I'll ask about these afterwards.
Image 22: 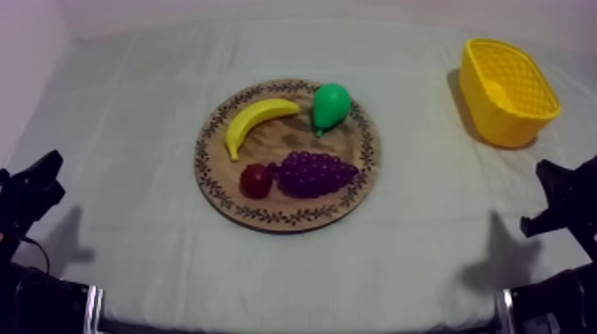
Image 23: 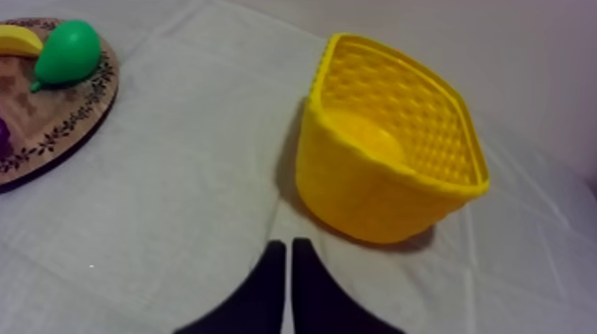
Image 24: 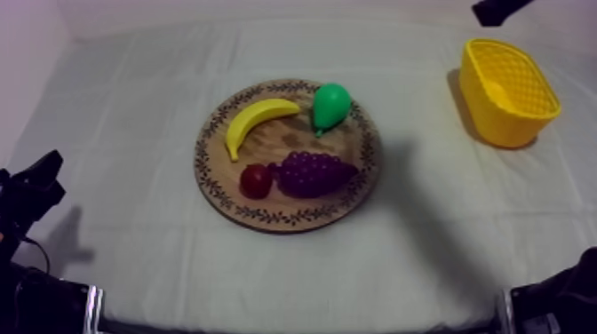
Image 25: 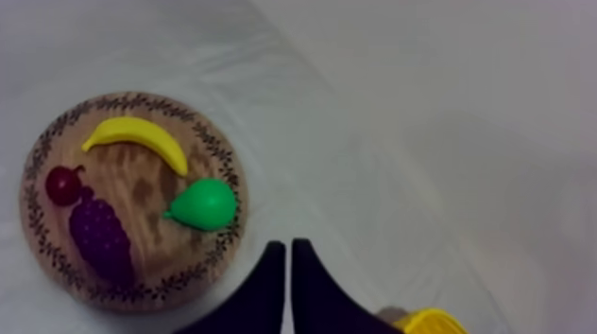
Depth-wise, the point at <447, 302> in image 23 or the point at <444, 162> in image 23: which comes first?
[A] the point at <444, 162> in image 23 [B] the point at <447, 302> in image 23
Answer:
[B] the point at <447, 302> in image 23
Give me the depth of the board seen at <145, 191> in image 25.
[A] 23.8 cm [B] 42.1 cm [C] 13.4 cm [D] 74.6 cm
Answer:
[B] 42.1 cm
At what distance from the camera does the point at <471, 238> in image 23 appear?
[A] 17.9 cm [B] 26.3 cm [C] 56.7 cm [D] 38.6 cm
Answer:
[D] 38.6 cm
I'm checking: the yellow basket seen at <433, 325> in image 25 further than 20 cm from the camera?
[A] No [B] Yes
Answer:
[B] Yes
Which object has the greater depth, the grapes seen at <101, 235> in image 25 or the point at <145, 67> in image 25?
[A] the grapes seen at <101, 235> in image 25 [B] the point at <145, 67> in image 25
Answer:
[B] the point at <145, 67> in image 25
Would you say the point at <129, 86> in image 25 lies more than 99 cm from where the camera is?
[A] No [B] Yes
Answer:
[A] No
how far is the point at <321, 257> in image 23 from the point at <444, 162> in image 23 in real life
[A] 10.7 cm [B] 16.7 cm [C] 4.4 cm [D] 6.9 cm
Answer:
[B] 16.7 cm
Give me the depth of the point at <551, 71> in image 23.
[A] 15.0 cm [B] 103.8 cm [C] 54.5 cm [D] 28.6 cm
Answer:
[C] 54.5 cm
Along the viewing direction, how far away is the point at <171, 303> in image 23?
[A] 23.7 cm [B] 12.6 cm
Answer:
[A] 23.7 cm
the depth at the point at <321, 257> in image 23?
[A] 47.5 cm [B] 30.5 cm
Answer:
[B] 30.5 cm
